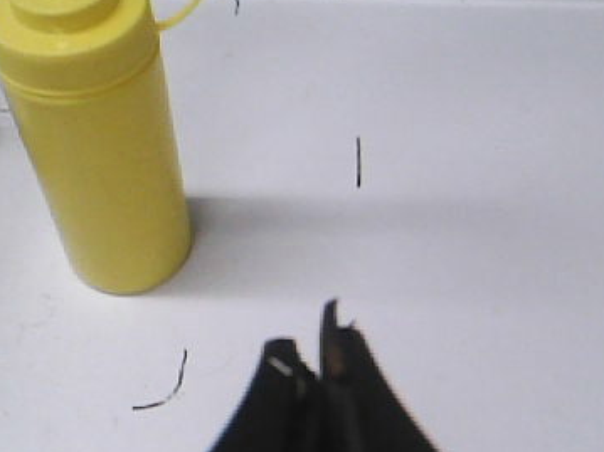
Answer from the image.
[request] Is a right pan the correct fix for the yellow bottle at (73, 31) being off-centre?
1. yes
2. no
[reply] 2
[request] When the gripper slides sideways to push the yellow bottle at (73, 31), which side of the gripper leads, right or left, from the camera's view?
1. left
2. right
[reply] 1
